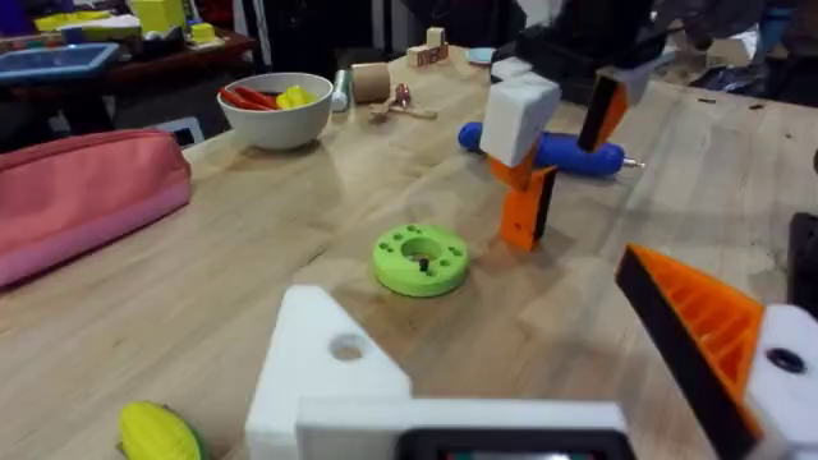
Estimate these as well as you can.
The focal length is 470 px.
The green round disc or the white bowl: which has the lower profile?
green round disc
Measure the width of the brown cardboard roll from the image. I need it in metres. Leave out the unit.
0.060
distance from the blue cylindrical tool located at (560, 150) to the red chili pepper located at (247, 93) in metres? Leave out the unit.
0.429
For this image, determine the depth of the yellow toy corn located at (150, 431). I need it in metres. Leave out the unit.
0.280
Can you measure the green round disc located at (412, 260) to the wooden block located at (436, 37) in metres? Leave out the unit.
0.662
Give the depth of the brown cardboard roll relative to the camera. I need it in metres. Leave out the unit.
0.755
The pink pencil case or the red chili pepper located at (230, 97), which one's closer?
pink pencil case
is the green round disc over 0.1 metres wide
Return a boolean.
False
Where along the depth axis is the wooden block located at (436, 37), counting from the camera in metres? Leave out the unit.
0.947
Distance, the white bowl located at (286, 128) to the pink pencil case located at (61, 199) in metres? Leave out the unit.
0.255
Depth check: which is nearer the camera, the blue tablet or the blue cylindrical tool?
blue cylindrical tool
